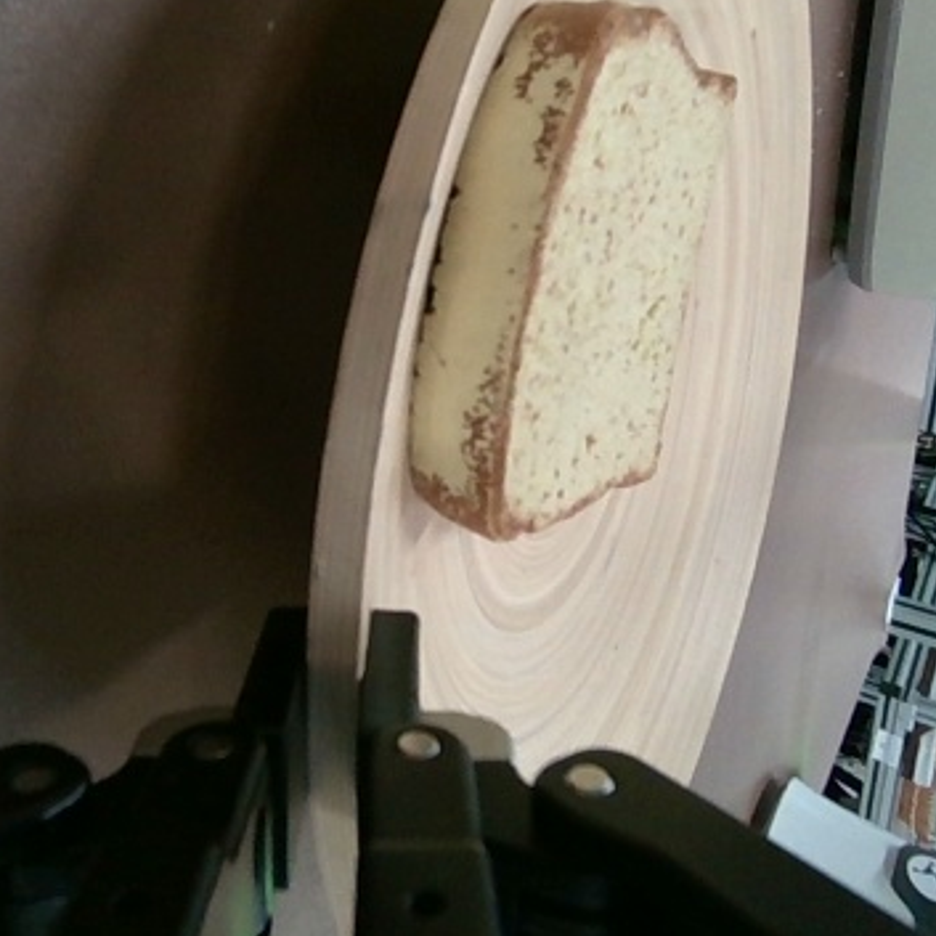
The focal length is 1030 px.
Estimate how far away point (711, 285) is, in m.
0.32
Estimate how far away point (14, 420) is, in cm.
14.6
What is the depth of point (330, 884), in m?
0.14
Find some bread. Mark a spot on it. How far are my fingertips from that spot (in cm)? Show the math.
Where the fingertips would meet: pixel (339, 710), depth ≈ 16.4 cm
Bread: pixel (574, 224), depth ≈ 17.2 cm
Forward = object depth - fingertip depth = 17.2 - 16.4 = 0.8 cm
Right of the fingertips ≈ 3.9 cm
Down from the fingertips ≈ -7.9 cm
Straight-line distance = sqrt(forward^2 + right^2 + down^2) = sqrt(0.8^2 + 3.9^2 + (-7.9)^2) = 8.8 cm
